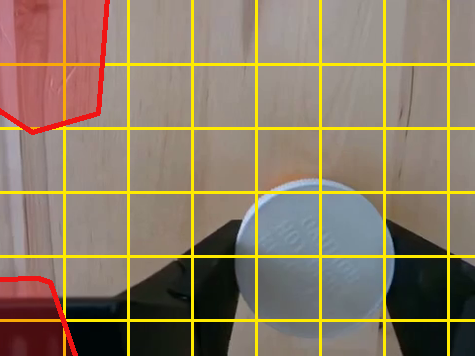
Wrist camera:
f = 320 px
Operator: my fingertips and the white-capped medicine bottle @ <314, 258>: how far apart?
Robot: 1.0 inches
